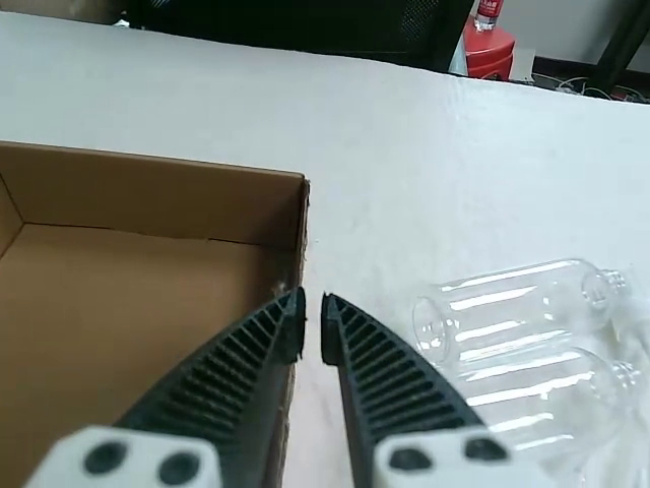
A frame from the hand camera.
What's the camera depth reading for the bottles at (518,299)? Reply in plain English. The bottles at (518,299) sit 26.0 cm from the camera.
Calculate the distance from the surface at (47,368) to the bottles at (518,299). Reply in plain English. Measured in 3D, the distance from the surface at (47,368) to the bottles at (518,299) is 24.4 cm.
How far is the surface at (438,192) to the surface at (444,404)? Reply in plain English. Measured in 3D, the distance from the surface at (438,192) to the surface at (444,404) is 24.5 cm.
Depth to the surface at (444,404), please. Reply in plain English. From the look of it, the surface at (444,404) is 8.8 cm from the camera.
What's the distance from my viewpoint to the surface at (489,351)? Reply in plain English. In this image, the depth of the surface at (489,351) is roughly 23.6 cm.
